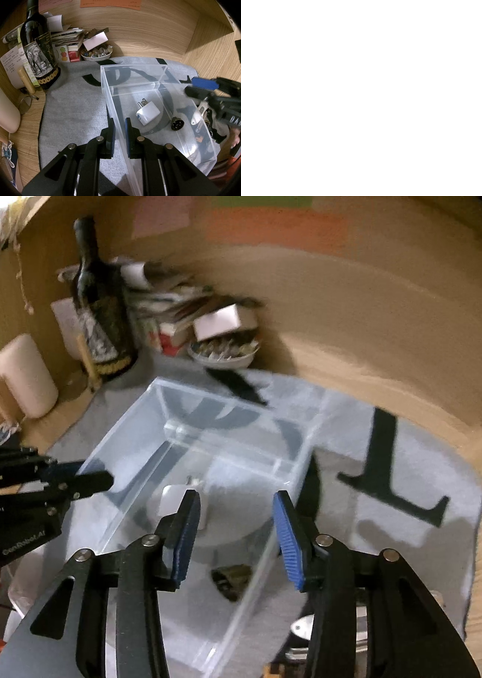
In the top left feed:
To fit around the white plug adapter seen at 148,113, the fingers should spread 4.1 cm.
